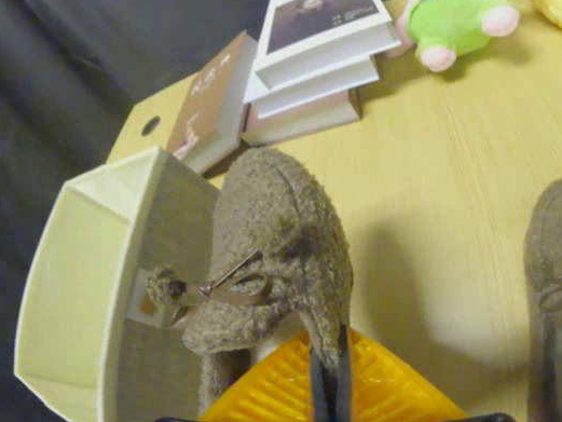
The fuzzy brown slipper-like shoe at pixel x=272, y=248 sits 0.137 m from the camera.
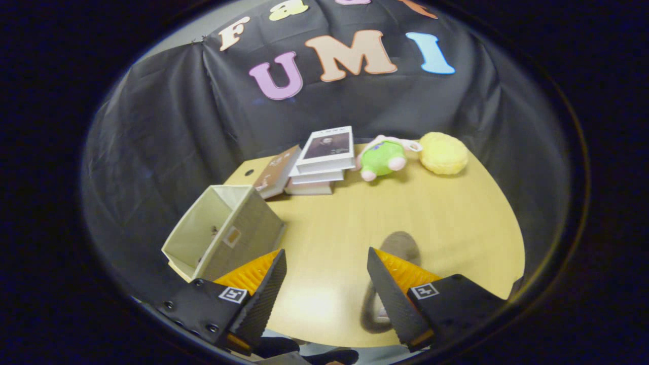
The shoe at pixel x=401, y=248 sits 0.245 m from the camera.
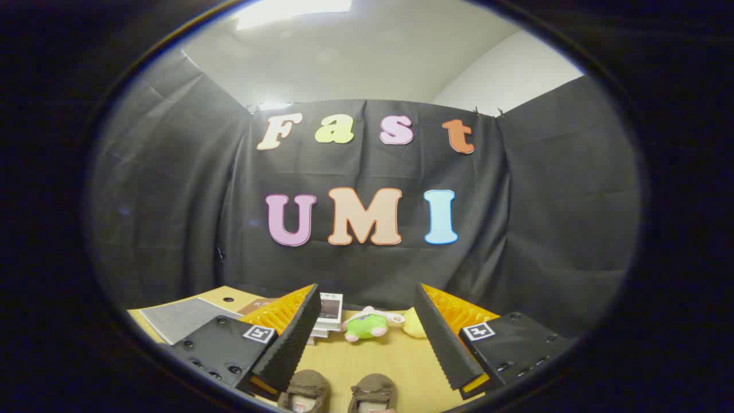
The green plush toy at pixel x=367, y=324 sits 0.484 m from the camera.
